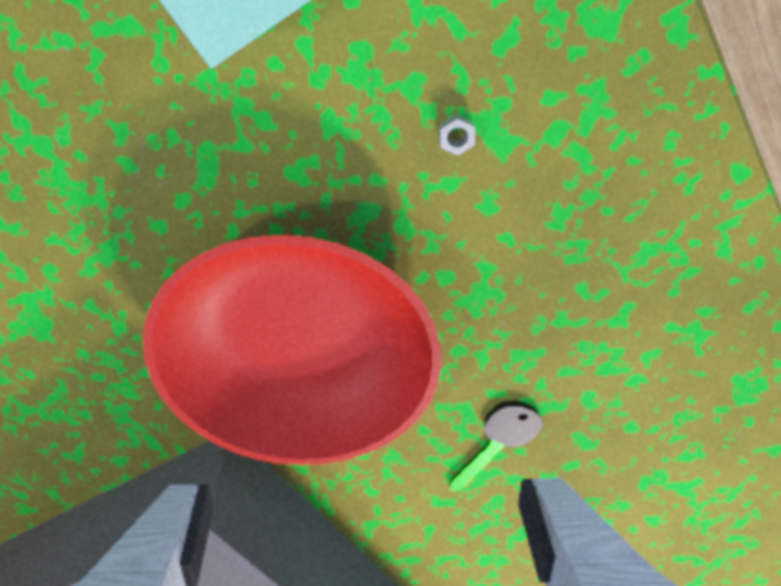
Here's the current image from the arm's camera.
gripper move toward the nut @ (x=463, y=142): right: 3.0 cm; up: 5.4 cm; forward: 8.0 cm
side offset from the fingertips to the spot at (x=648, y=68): right: 8.1 cm
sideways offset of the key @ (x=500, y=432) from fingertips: right: 5.6 cm
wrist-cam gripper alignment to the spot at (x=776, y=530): right: 18.4 cm; down: 12.6 cm
